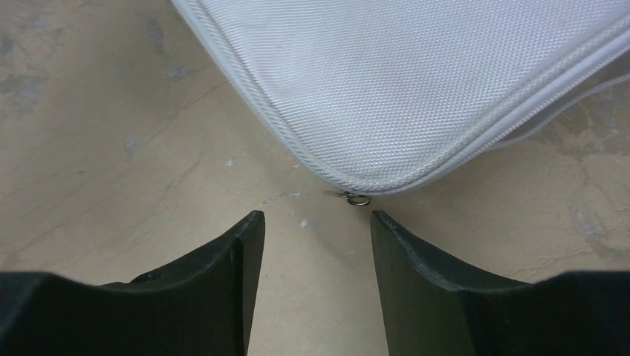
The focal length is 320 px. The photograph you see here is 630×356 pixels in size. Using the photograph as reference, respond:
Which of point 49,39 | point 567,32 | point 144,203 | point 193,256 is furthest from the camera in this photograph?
point 49,39

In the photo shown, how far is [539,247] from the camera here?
207 millimetres

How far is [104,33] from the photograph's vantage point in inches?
10.43

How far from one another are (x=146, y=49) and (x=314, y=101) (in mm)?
198

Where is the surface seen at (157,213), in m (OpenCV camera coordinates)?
(-0.126, 0.023, 0.246)

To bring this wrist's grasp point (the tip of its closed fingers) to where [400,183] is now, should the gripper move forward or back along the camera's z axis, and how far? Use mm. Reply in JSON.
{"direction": "back", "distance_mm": 22}

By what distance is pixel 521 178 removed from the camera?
0.696ft

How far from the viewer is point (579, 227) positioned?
0.205 m

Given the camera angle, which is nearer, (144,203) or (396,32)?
(396,32)

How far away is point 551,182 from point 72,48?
382 mm

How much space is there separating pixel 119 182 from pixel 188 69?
104 mm

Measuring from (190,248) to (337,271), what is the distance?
0.111 m

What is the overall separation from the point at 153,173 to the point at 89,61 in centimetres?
11.4

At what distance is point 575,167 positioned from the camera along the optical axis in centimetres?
20.8

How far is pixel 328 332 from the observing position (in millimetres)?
221

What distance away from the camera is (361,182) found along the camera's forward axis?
130mm

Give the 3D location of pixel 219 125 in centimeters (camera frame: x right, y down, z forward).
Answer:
(-7.7, -4.4, 24.4)

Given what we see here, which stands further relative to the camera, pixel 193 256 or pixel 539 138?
pixel 539 138

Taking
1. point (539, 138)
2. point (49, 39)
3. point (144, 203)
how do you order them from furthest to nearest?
point (49, 39)
point (144, 203)
point (539, 138)

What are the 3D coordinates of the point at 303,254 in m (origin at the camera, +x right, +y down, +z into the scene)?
(-0.012, 0.050, 0.228)

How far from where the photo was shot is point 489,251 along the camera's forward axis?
0.211 metres

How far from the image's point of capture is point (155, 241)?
9.63 inches

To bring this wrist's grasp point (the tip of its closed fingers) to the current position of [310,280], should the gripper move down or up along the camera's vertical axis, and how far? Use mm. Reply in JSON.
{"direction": "down", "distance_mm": 53}

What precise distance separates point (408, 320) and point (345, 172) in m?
0.062

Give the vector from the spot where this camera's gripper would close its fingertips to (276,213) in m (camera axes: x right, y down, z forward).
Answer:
(-0.030, 0.006, 0.084)

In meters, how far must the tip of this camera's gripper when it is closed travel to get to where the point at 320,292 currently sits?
0.096

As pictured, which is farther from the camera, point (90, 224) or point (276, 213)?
point (90, 224)
